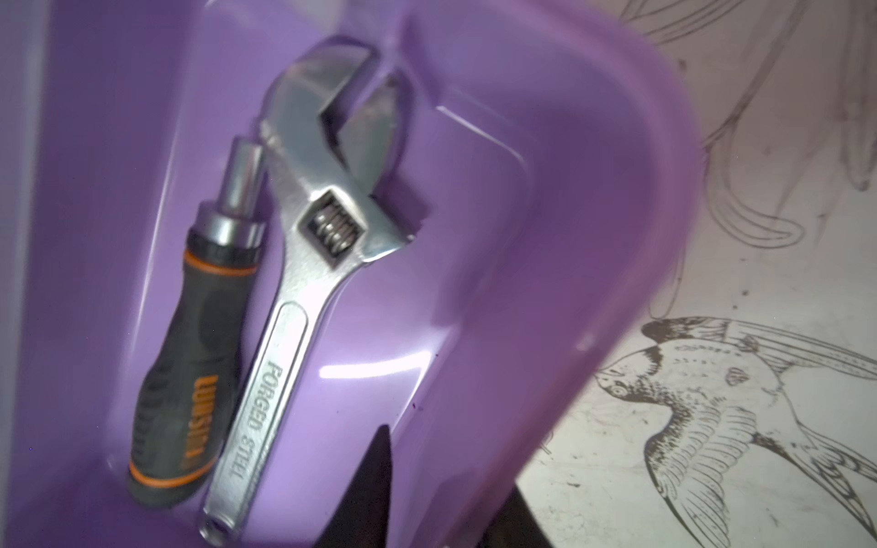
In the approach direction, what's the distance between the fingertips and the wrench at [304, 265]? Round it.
3 centimetres

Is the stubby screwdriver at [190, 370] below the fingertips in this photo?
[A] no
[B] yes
A

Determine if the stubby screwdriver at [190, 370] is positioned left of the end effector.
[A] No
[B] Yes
B

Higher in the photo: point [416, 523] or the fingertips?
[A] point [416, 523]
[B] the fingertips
B

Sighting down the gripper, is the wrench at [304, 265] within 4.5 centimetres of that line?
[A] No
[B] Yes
A

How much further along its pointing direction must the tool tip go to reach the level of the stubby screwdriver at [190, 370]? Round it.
2 centimetres

